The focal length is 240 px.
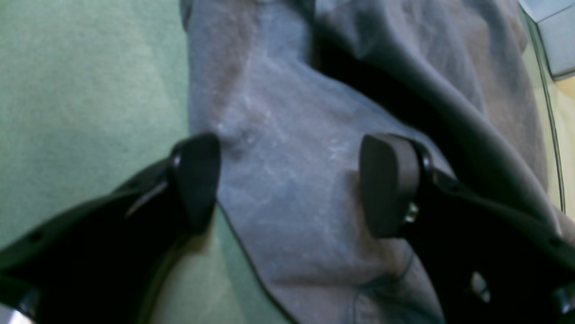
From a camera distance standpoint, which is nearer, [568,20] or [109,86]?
[109,86]

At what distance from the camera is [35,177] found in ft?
0.268

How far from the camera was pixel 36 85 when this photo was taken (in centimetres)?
8.5

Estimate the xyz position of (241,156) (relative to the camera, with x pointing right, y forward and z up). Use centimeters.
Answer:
(-2.2, 10.7, 0.3)

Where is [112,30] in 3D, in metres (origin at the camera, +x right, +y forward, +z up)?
(-0.074, 0.099, 0.055)

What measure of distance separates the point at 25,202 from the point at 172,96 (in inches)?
2.47

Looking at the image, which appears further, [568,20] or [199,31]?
[568,20]

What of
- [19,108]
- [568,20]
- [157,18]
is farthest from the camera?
[568,20]

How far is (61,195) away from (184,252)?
1.86 inches

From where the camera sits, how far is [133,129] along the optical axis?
98 mm

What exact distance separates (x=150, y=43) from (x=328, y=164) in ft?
0.321

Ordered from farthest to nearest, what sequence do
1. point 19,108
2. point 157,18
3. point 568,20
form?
point 568,20 > point 157,18 > point 19,108

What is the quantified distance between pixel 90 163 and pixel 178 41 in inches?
2.57

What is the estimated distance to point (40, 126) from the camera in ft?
0.276

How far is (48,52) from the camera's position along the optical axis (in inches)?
3.49

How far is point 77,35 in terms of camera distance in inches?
3.67

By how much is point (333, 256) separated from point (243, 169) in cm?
6.1

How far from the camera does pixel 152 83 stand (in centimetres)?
10.5

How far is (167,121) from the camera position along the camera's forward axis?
10.5 cm

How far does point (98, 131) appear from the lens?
9.2 cm

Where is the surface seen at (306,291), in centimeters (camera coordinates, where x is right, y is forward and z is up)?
(0.7, 11.7, -6.1)

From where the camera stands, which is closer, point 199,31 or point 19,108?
point 19,108

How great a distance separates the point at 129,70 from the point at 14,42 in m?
0.036
